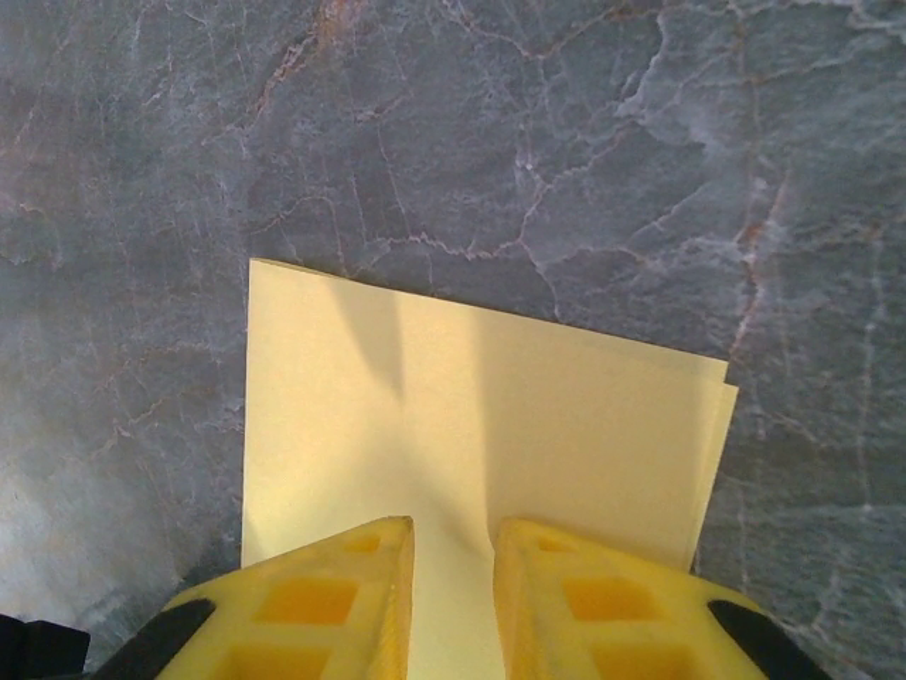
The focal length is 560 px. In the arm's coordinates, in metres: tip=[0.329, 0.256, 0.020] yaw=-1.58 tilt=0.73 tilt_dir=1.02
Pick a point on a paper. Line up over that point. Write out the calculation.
Paper: pixel (455, 417)
Spot straight below the gripper: (473, 535)
Offset right in the image ≈ -0.003 m
Offset up in the image ≈ 0.021 m
Image right, in the arm's axes = (cos(yaw), sin(yaw)) = (cos(-1.58), sin(-1.58)) = (-0.009, -1.000)
Image up, in the arm's axes = (-sin(yaw), cos(yaw)) = (1.000, -0.009)
Move = offset right * image right + offset up * image up = -0.003 * (-0.009, -1.000) + 0.021 * (1.000, -0.009) = (0.021, 0.003) m
New position = tip + move = (0.329, 0.256) + (0.021, 0.003) = (0.350, 0.259) m
Distance to move = sqrt(0.021^2 + 0.003^2) = 0.021 m
Already lined up (within 0.02 m)? 0.021 >= 0.02, so no
